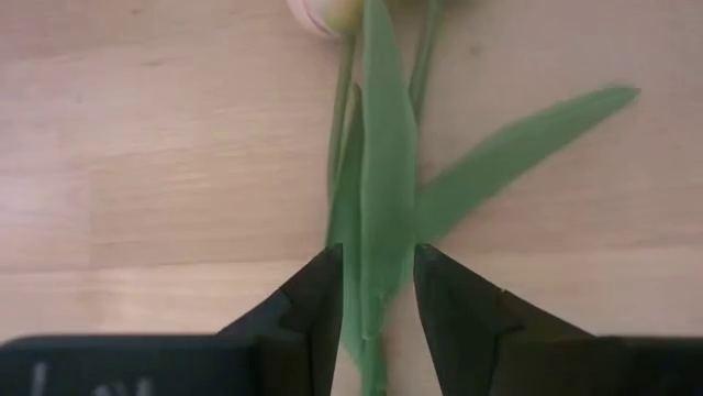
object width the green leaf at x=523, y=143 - 1.6 centimetres.
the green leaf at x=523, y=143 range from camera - 11.7 centimetres.
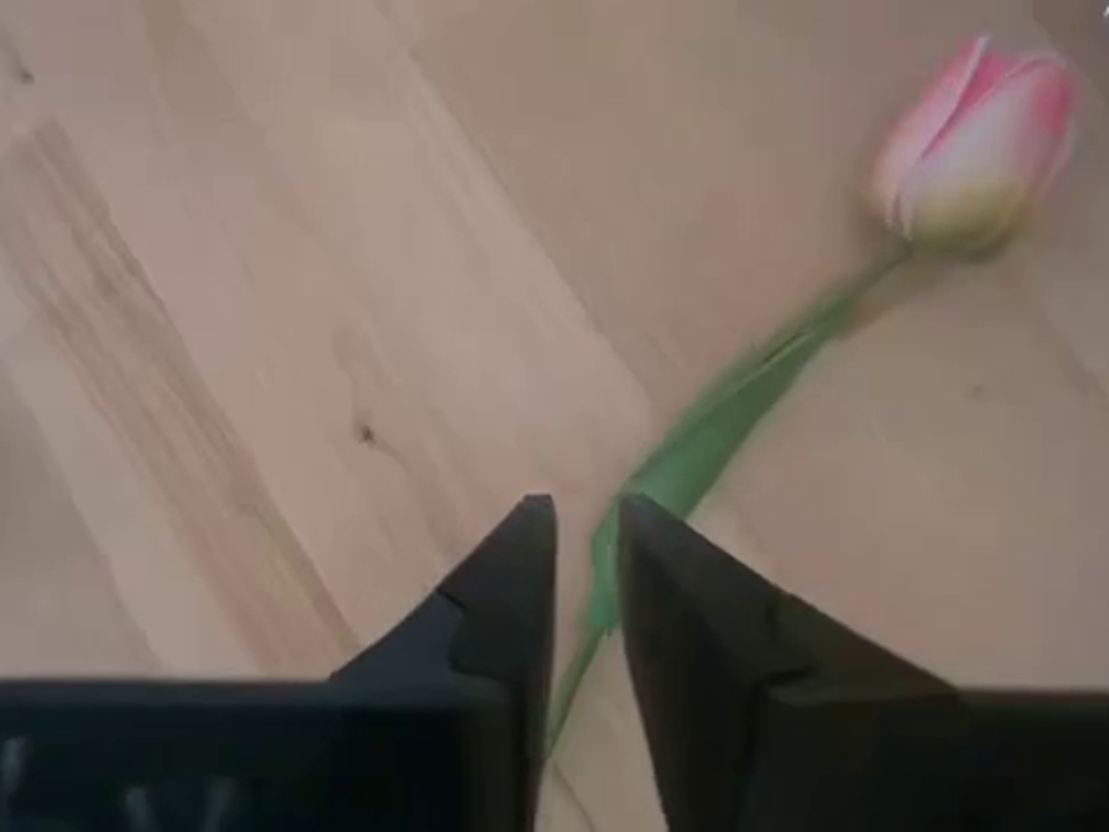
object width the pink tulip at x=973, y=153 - 3.6 centimetres.
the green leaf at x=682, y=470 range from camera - 18.6 centimetres.
